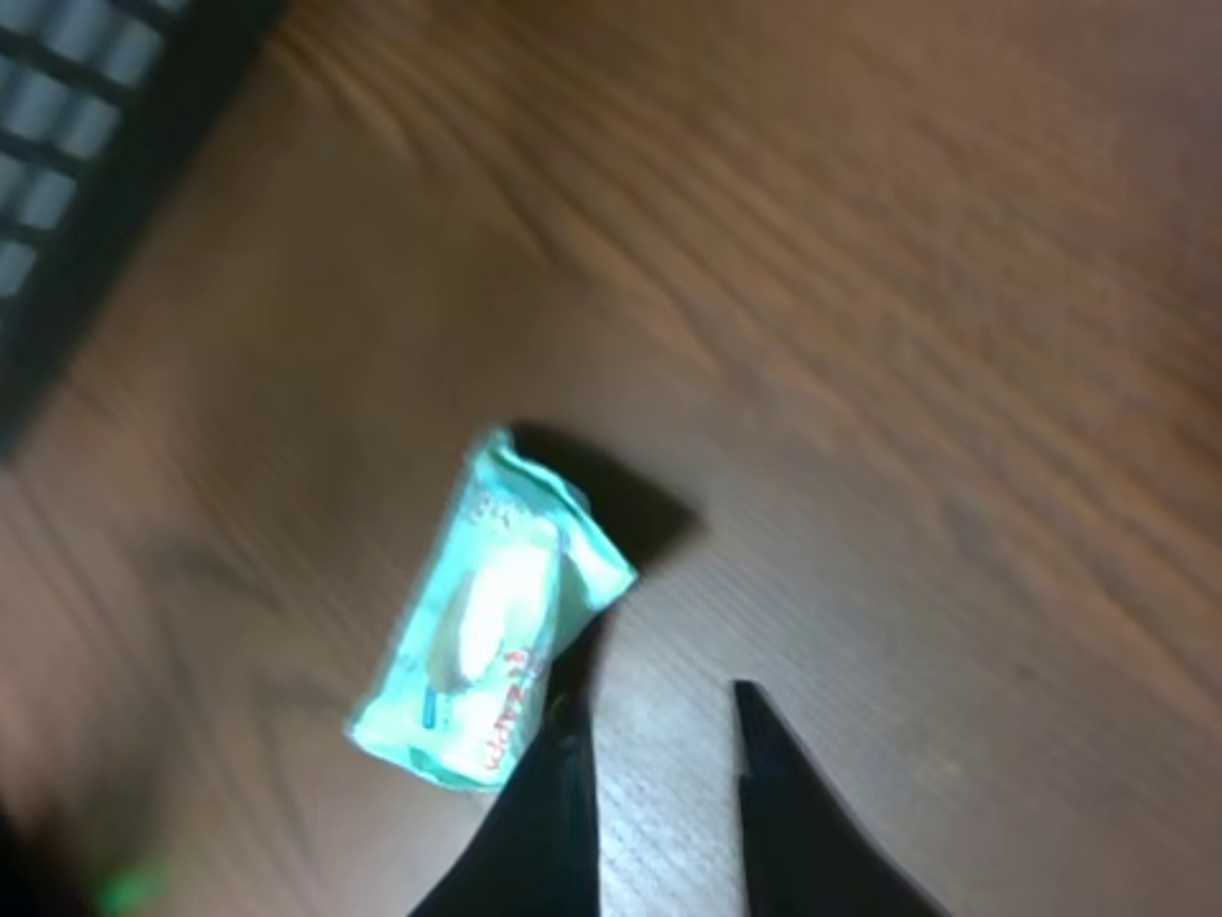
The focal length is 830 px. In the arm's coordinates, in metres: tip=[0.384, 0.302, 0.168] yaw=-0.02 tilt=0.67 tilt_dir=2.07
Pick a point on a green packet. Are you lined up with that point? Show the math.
Green packet: at (530, 571)
Where the gripper would land, going straight down: (849, 642)
Gap right in the image ≈ -0.096 m
Gap up in the image ≈ 0.021 m
Image right, in the arm's axes = (cos(yaw), sin(yaw)) = (cos(-0.02), sin(-0.02)) = (1.000, -0.020)
Image up, in the arm's axes = (-sin(yaw), cos(yaw)) = (0.020, 1.000)
Move = gap right * image right + gap up * image up = -0.096 * (1.000, -0.020) + 0.021 * (0.020, 1.000) = (-0.096, 0.023) m
Target = tip + move = (0.384, 0.302) + (-0.096, 0.023) = (0.288, 0.325) m
Length of the move = sqrt((-0.096)^2 + 0.023^2) = 0.099 m
Lined up (within 0.02 m)? 0.099 >= 0.02, so no
